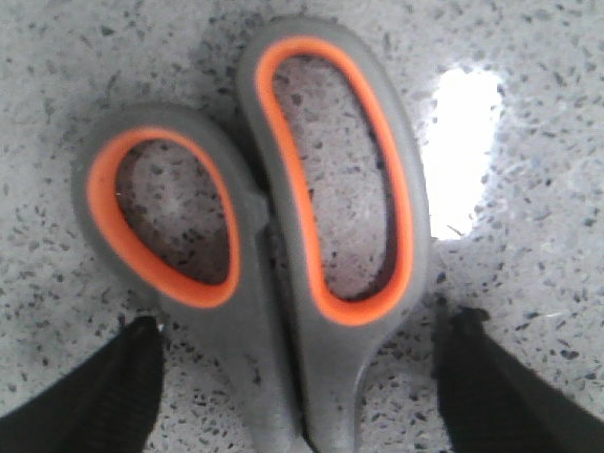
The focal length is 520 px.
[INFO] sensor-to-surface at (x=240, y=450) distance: 13.2 centimetres
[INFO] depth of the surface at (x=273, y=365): 11.8 centimetres
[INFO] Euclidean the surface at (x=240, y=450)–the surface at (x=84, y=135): 8.5 centimetres
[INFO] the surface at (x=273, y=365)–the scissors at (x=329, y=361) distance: 1.3 centimetres
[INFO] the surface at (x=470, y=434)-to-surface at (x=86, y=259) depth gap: 2.3 centimetres
